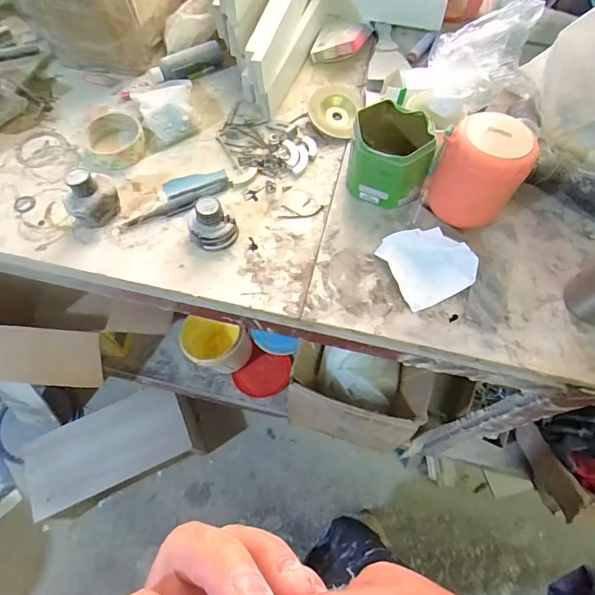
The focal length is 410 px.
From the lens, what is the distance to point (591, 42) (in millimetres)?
457

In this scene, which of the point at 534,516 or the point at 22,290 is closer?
the point at 22,290

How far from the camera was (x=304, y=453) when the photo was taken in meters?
1.349

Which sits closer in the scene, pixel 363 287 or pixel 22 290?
pixel 363 287

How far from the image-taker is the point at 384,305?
487 millimetres

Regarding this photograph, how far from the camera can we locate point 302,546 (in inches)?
49.27

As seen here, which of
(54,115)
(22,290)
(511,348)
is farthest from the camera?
(22,290)

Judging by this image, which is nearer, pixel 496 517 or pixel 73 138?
pixel 73 138

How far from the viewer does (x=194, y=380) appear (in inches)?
44.14

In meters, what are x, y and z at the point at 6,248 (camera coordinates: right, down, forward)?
(-0.374, -0.063, 0.526)

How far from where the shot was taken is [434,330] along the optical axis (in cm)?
47.0

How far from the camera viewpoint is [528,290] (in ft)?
1.624

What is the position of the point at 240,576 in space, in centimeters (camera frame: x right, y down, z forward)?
(-2.0, 9.7, 14.1)

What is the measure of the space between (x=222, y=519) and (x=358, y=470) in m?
0.453

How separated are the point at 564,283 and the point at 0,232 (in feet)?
2.353

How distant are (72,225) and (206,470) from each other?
1.018 m

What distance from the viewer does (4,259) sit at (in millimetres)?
532

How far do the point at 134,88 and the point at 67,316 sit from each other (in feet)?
2.633

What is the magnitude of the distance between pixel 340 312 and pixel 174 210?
0.261 metres

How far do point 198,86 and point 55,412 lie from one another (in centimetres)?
119.5

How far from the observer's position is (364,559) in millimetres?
631

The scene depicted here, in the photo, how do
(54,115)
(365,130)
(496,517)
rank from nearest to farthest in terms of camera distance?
(365,130)
(54,115)
(496,517)

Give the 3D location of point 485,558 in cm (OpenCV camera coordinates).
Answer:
(56.4, 78.2, 122.8)
